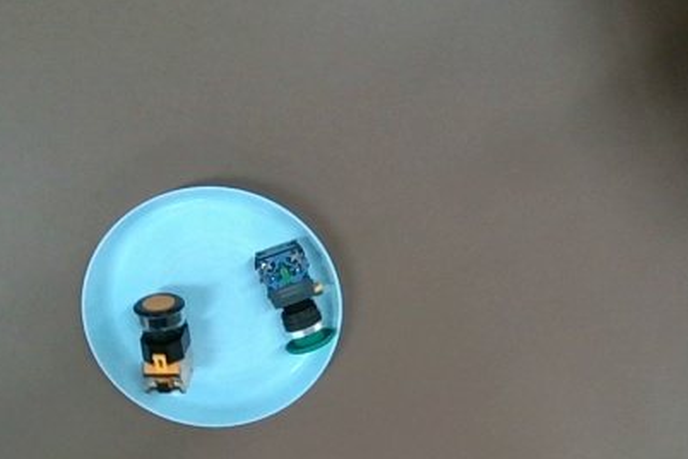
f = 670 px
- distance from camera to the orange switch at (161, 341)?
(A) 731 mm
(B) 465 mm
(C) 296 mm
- B
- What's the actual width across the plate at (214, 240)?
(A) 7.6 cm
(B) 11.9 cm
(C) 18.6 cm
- C
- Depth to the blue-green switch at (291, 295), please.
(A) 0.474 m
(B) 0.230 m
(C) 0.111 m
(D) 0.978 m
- A
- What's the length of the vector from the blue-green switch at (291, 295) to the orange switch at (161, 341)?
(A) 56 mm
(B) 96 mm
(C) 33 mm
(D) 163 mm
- B
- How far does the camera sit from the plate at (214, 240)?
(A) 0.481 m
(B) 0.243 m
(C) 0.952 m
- A
